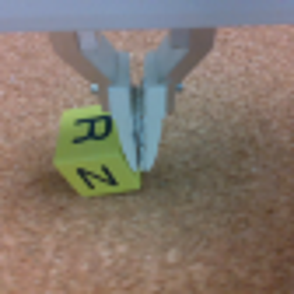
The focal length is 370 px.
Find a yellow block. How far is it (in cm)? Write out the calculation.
Position in the image: (89, 155)
Endpoints: (69, 109), (107, 192)
Size in the image = √((107 − 69)² + (192 − 109)²) = 91 px
Actual size ≈ 4.7 cm
Distance = focal length × actual size / size in the image = 370 × 4.7 / 91 = 19.1 cm
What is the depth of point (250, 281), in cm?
17.2
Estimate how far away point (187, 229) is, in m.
0.19
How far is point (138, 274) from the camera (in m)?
0.18
